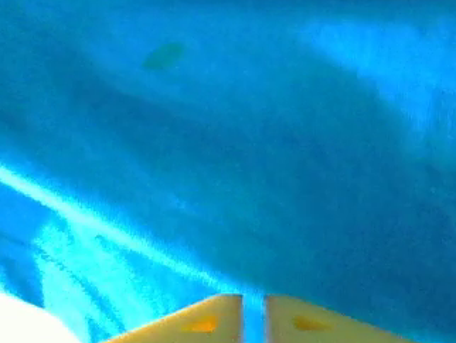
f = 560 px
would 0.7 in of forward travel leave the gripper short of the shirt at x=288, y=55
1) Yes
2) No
1
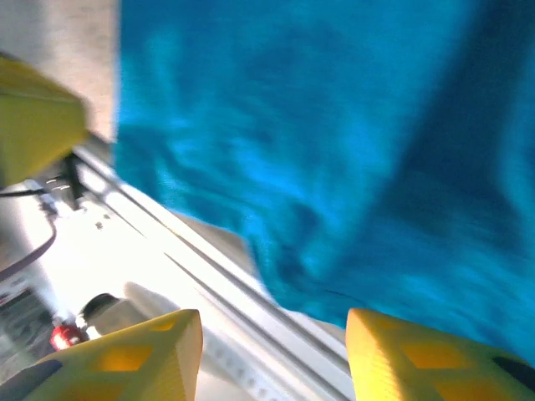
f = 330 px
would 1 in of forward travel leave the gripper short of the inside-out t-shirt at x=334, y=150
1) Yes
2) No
1
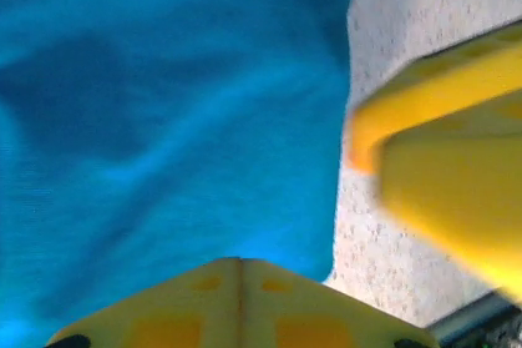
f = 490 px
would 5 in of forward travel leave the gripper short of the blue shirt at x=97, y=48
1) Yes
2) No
2
